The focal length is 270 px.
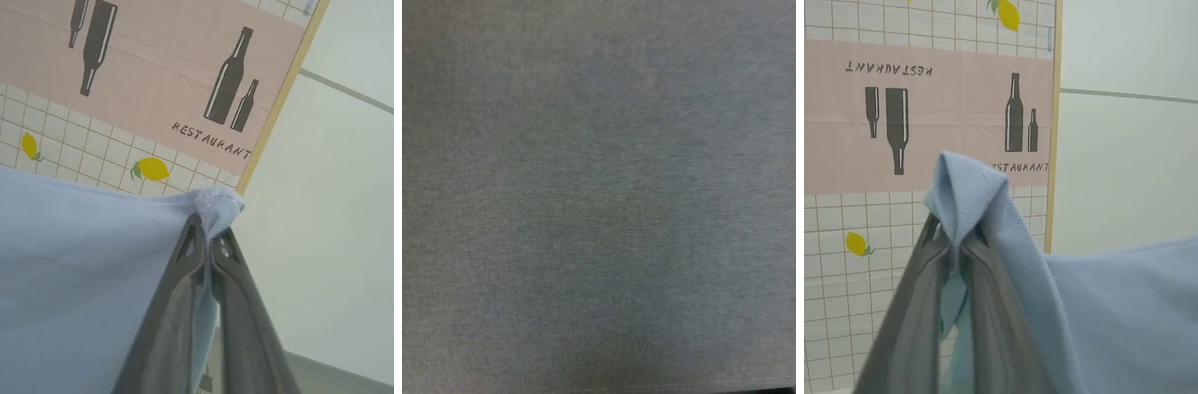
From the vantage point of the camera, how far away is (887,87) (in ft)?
1.647

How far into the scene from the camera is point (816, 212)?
481mm

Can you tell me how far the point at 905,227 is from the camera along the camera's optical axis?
568 mm

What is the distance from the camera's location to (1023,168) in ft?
2.197

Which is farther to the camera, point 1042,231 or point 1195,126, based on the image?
point 1195,126

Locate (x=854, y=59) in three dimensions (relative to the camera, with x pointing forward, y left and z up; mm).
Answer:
(466, 282, 272)

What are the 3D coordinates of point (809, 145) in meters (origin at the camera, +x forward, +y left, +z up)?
(0.455, 0.371, 0.102)

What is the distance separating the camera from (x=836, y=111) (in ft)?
1.529

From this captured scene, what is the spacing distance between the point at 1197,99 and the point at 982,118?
0.989 m

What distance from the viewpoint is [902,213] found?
1.836 ft

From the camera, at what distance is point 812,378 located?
53.5cm

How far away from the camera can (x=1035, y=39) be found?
62.9 cm

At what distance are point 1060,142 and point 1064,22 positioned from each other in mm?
370

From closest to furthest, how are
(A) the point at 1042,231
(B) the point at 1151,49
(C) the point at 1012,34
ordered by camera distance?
1. (C) the point at 1012,34
2. (A) the point at 1042,231
3. (B) the point at 1151,49

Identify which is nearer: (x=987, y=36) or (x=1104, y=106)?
(x=987, y=36)

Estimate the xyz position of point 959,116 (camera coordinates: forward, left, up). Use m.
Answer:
(0.579, 0.091, 0.179)

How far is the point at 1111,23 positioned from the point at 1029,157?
0.613 m

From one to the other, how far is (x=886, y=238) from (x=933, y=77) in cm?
36.1

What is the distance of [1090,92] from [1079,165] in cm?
23.9

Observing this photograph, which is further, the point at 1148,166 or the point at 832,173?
the point at 1148,166

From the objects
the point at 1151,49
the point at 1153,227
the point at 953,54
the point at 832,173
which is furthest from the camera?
the point at 1153,227

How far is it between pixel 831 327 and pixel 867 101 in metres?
0.501

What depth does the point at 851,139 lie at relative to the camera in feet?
1.600
